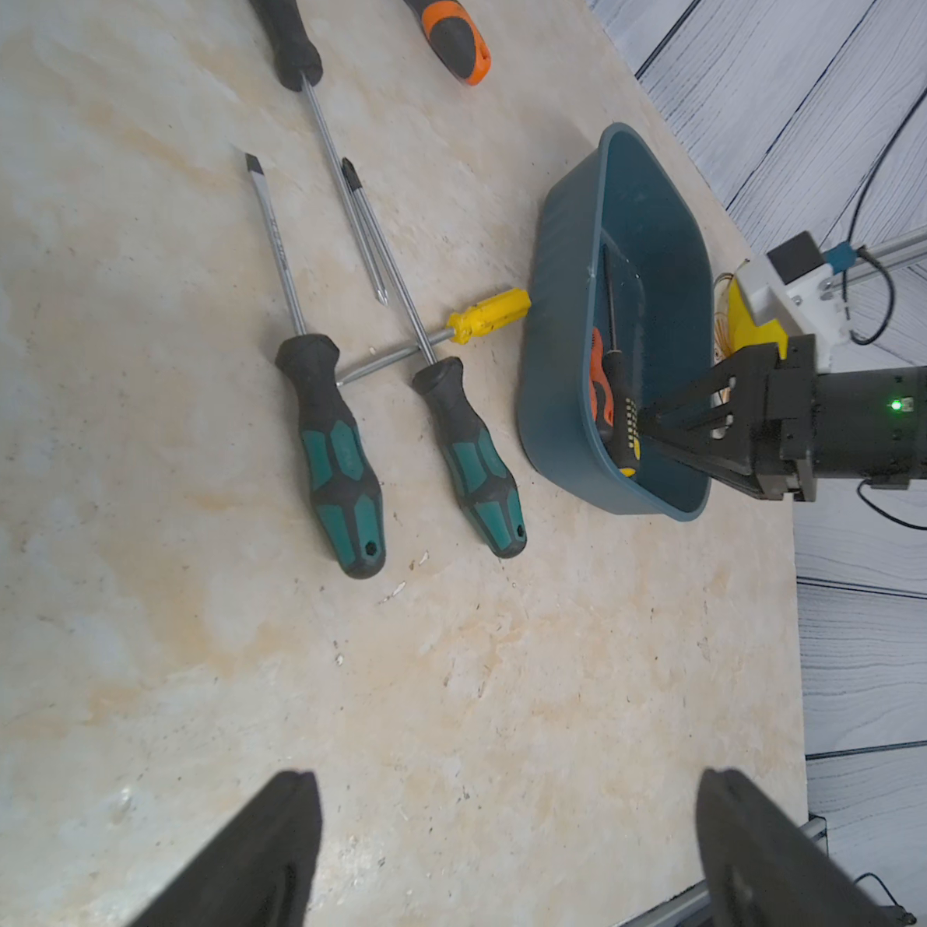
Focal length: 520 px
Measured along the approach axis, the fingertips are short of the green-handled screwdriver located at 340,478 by 5.3 in.
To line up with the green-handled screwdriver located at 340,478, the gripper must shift left.
